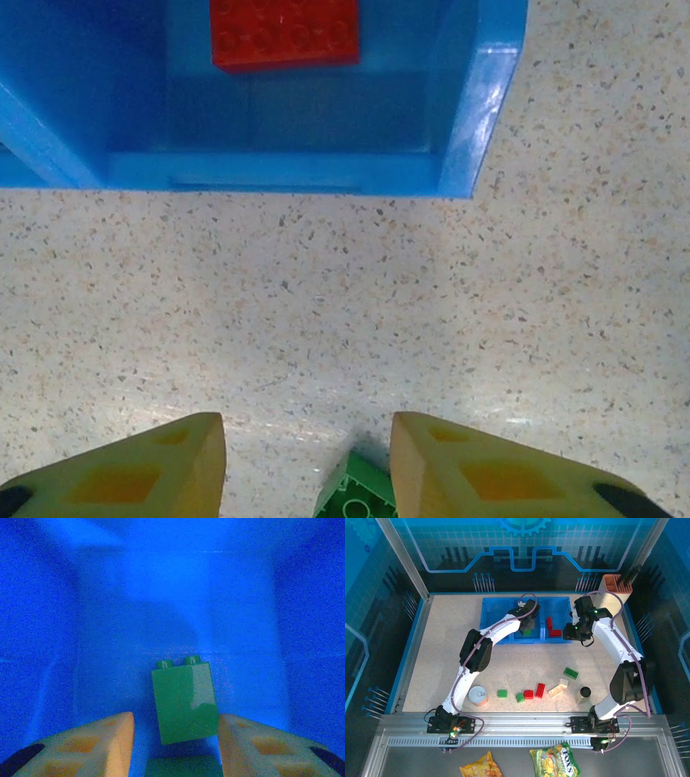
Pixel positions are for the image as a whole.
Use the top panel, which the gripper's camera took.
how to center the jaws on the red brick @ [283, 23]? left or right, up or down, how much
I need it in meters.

0.009 meters to the left, then 0.072 meters up

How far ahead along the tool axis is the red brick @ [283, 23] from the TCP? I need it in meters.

~0.156 meters

